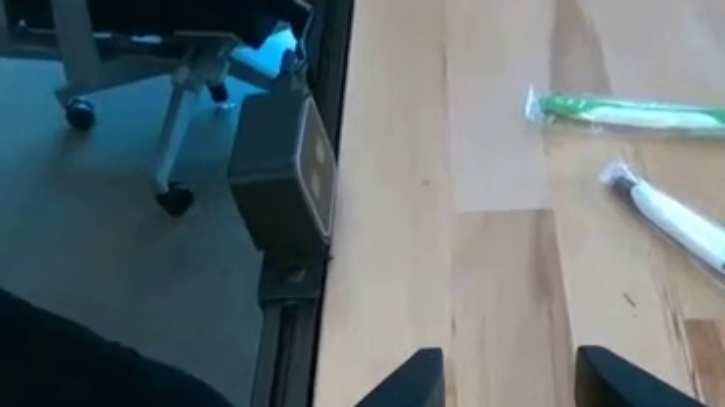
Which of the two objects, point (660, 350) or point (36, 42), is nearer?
point (660, 350)

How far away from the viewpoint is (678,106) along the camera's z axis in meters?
0.289

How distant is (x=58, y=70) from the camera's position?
175.9 cm

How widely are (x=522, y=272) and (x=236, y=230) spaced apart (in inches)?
45.03

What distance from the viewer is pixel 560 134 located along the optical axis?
0.299 meters

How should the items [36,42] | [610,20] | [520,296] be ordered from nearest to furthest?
[520,296], [610,20], [36,42]

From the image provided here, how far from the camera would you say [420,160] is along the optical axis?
0.300 m

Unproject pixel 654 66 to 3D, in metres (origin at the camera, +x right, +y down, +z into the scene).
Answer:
(0.150, -0.071, 0.322)

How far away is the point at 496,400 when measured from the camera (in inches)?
8.74

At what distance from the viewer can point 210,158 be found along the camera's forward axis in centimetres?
148.9

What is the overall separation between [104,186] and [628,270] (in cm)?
139.5

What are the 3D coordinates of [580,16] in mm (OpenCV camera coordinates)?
(121, -104, 355)

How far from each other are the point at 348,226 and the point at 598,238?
106mm

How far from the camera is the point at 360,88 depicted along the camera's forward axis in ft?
1.103

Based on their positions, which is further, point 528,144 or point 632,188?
point 528,144

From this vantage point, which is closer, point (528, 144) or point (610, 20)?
point (528, 144)

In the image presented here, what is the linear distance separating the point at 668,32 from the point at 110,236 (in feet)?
4.116

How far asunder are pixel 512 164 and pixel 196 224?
115.8 centimetres

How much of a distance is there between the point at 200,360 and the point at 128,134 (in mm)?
633

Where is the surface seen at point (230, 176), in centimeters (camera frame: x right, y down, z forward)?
(-4.5, -0.9, 23.6)

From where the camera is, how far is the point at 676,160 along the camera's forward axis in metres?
0.281

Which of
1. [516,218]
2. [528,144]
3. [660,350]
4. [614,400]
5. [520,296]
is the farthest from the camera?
[528,144]

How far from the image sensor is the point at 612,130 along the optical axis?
0.974 ft
